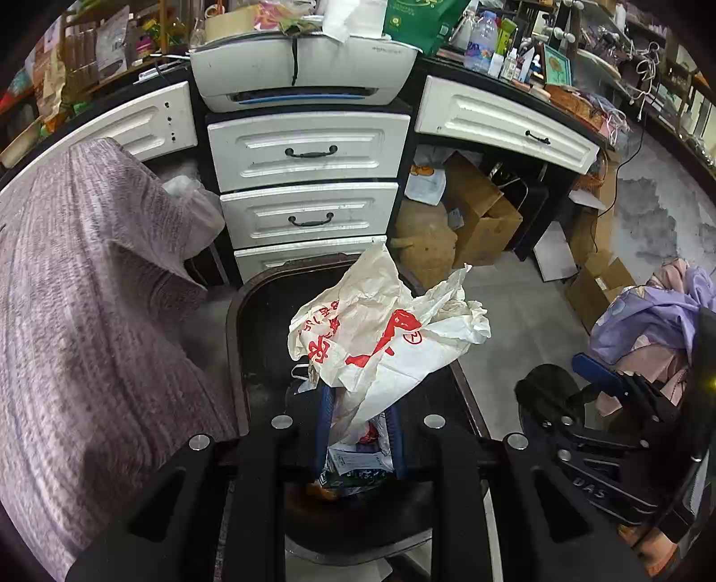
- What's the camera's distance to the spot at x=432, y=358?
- Depth: 3.7 in.
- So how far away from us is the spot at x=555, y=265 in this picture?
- The depth is 45.8 in.
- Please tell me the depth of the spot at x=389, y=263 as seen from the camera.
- Roughly 4.8 in.
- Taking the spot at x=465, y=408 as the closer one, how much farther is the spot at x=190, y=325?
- Depth difference is 21.5 in.
